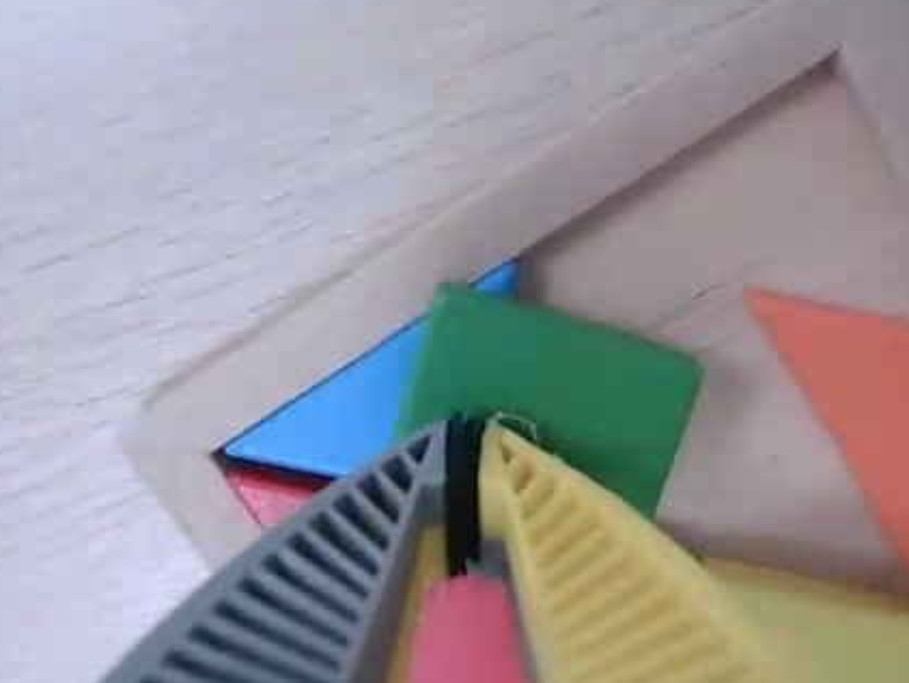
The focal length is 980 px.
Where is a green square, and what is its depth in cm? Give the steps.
Position in the image: (606, 393)
Endpoints: (423, 353), (678, 438)
Size in the image = √((678 - 423)² + (438 - 353)²) = 269 px
Real size ≈ 3.6 cm
Distance = focal length · real size / size in the image = 980 · 3.6 / 269 = 13.1 cm
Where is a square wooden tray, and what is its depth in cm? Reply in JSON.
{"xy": [806, 156], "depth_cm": 13.4}
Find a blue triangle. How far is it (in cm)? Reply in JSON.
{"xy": [337, 425], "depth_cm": 13.8}
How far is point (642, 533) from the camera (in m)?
0.103
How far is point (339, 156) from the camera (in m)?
0.135
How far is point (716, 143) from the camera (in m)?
0.133
